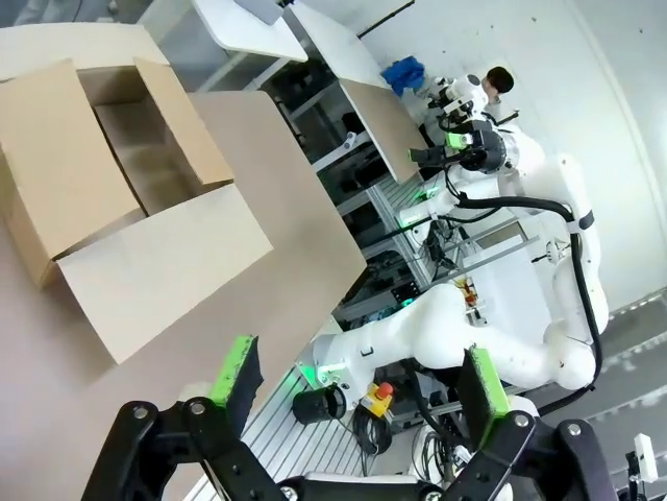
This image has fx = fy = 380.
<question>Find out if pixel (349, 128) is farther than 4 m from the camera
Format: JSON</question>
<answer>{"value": false}</answer>
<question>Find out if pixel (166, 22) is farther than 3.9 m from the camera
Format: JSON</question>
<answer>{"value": false}</answer>
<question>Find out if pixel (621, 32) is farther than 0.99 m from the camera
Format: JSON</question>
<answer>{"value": true}</answer>
